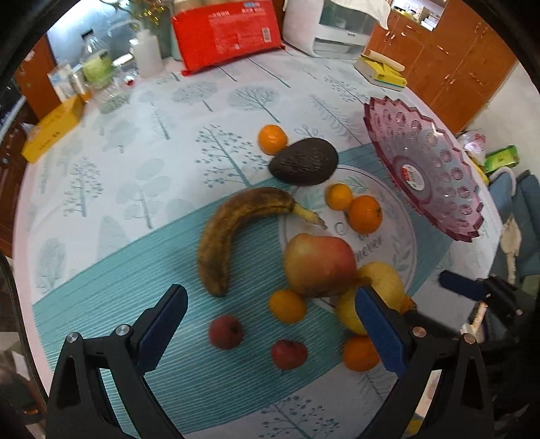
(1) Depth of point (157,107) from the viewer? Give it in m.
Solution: Point (157,107) sits about 0.286 meters away.
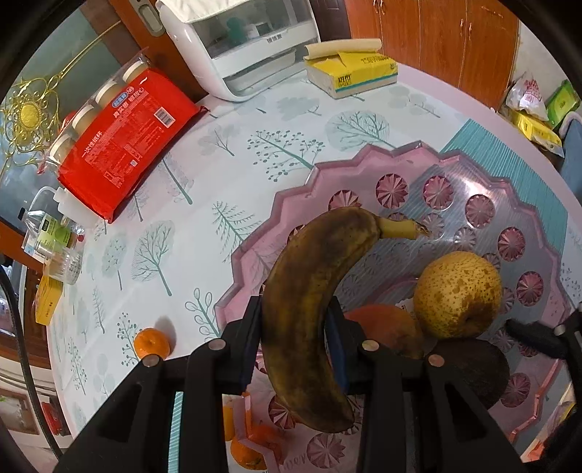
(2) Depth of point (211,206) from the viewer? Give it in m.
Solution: Point (211,206) sits about 0.266 meters away.
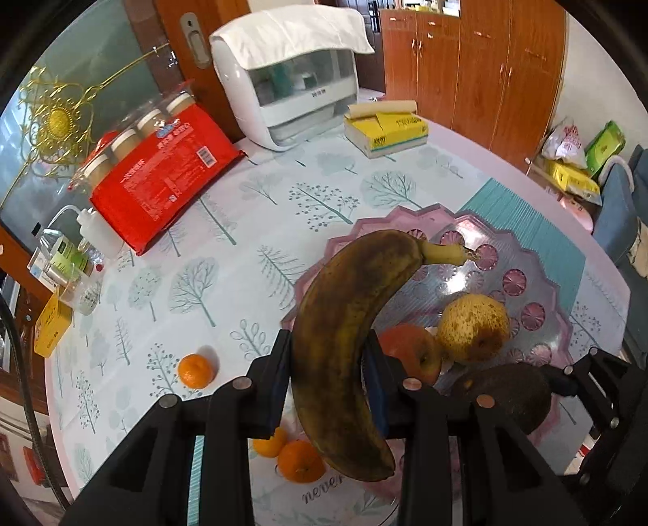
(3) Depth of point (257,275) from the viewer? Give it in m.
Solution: Point (257,275) sits about 0.313 meters away.
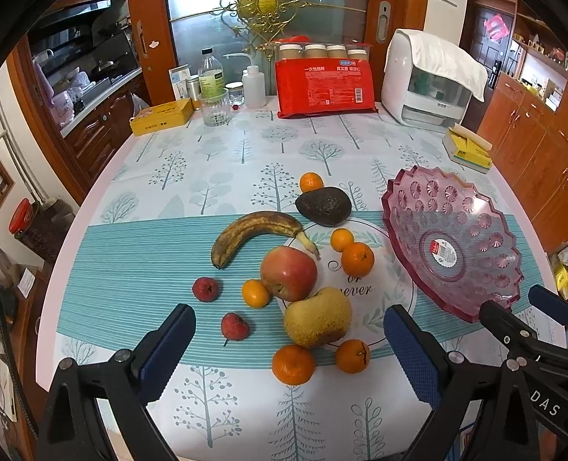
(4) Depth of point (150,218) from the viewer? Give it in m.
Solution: Point (150,218) sits about 0.366 meters away.
